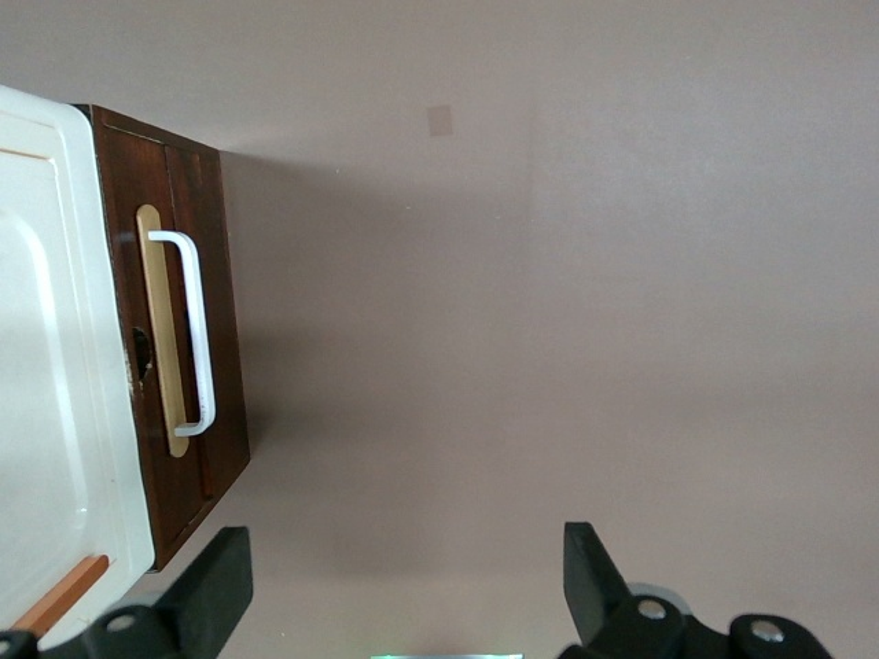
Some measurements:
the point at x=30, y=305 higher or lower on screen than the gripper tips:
Higher
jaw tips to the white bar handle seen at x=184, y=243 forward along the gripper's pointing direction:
27.5 centimeters
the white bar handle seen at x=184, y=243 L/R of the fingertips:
Left
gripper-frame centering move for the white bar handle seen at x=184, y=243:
19.1 centimeters left, then 8.2 centimeters up
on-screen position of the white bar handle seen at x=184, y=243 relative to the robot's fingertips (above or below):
Above
